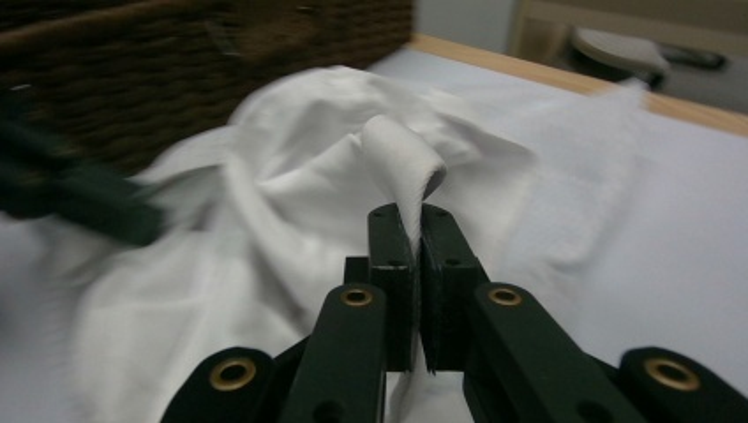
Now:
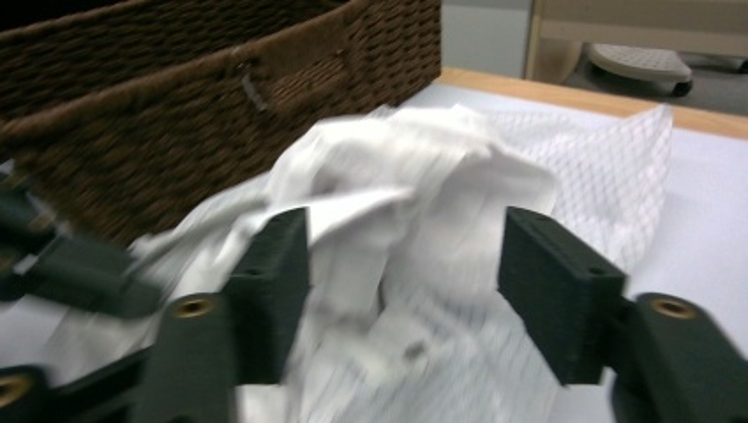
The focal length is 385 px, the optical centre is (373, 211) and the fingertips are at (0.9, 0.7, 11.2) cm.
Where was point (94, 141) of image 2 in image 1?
[55, 70]
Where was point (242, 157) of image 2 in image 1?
[209, 103]
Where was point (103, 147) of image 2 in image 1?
[64, 77]
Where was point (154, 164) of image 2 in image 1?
[118, 100]
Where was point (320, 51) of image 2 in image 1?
[289, 3]
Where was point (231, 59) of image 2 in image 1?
[199, 1]
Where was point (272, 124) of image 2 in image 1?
[241, 72]
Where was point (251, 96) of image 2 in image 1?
[220, 41]
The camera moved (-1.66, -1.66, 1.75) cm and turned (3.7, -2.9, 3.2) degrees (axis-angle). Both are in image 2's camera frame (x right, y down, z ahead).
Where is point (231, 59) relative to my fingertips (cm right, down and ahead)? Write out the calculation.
Same point in image 1: (199, 1)
Lens distortion: small, but there's too little parallax to triangulate reliably
Depth: about 24.0 cm
Right of the camera = (x - centre x) * depth / focal length = (231 - 373) * 24.0 / 385 = -8.9 cm
Down from the camera = (y - centre y) * depth / focal length = (59 - 211) * 24.0 / 385 = -9.5 cm
Offset = (right, down, depth) - fingertips = (-8.9, -9.5, 24.0) - (0.9, 0.7, 11.2) = (-9.8, -10.2, 12.8) cm
Is that point where the fingertips would close? no
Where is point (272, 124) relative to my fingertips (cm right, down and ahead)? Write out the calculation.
Same point in image 1: (241, 72)
Lens distortion: small
Without the rotation = (241, 72) rotated by (-3.7, 2.9, -3.2) degrees = (258, 108)
Shift in y = 108 - 124 = -16 px
Pixels from centre = 108 - 211 = -103 px
Depth = (focal length * move down - pixels from centre * move ahead) / shift = (385 * (-1.66) - (-103) * 1.75) / (-16) = (-639.1 - (-180.25)) / (-16) = -458.85 / (-16) = 28.7 cm
Right of the camera = (x - centre x) * depth / focal length = (272 - 373) * 28.7 / 385 = -7.5 cm
Down from the camera = (y - centre y) * depth / focal length = (124 - 211) * 28.7 / 385 = -6.5 cm
Offset = (right, down, depth) - fingertips = (-7.5, -6.5, 28.7) - (0.9, 0.7, 11.2) = (-8.4, -7.2, 17.5) cm
Is that point where the fingertips would close? no
